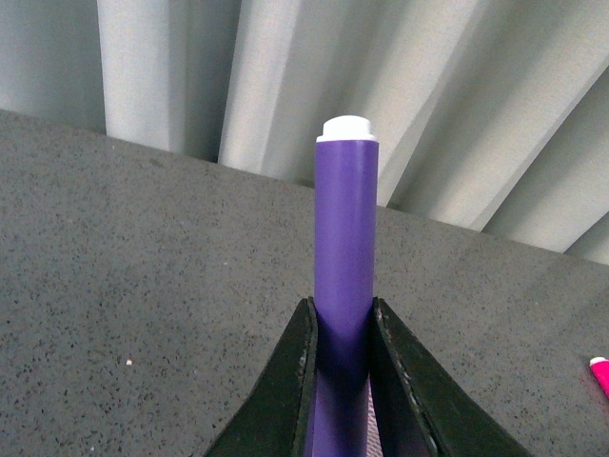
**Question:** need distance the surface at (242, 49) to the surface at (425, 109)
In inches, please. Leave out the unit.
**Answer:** 7.0

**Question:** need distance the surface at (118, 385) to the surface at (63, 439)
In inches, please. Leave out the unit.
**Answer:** 1.3

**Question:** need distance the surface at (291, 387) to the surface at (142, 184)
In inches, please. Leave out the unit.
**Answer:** 12.7

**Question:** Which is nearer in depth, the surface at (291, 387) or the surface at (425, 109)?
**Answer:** surface at (291, 387)

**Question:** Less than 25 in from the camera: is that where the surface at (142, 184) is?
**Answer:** yes

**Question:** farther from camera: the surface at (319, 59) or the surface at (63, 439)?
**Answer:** surface at (319, 59)

